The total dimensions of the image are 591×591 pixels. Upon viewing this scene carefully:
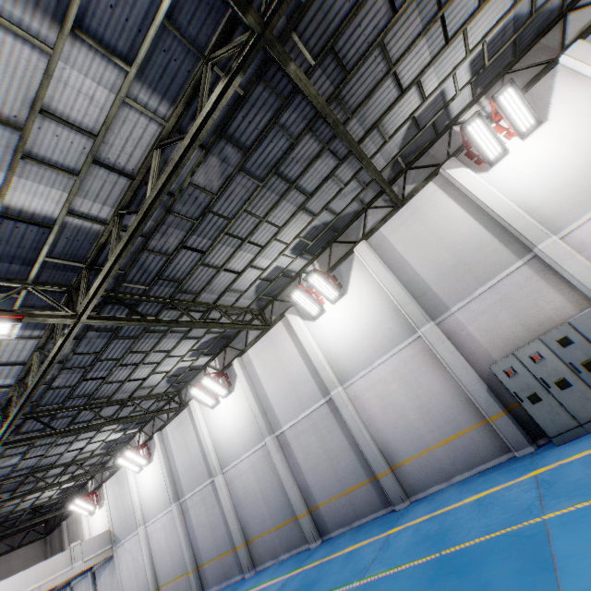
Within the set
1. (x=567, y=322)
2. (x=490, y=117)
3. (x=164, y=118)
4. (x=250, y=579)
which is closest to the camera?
(x=164, y=118)

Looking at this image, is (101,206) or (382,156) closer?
(101,206)

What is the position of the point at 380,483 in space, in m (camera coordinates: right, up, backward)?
(2.84, -6.24, -9.81)

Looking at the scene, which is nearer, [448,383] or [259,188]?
[259,188]

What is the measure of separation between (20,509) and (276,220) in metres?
27.2

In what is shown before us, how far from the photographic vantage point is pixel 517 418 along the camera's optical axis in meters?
8.16

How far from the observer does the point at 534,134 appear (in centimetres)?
871

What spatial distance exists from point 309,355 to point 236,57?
9.69m

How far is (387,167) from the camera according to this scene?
10.4 m

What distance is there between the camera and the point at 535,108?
8781mm

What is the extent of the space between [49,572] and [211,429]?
13.2 m

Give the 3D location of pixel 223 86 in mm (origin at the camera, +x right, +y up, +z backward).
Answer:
(-1207, 3528, -4984)

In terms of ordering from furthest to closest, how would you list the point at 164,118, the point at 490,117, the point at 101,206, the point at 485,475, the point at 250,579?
the point at 250,579 → the point at 490,117 → the point at 485,475 → the point at 101,206 → the point at 164,118

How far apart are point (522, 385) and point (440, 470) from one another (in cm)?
363

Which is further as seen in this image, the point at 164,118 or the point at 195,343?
the point at 195,343

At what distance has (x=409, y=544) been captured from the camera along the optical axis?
676 cm

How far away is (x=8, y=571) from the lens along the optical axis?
23.1 m

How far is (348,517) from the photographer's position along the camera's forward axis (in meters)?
10.5

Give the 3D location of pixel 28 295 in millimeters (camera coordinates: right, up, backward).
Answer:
(-6937, 12, -7668)

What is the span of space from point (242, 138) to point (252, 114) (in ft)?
1.96

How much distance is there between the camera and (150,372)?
13.9m

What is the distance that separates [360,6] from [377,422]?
37.1 ft

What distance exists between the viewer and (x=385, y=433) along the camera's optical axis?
33.3 feet
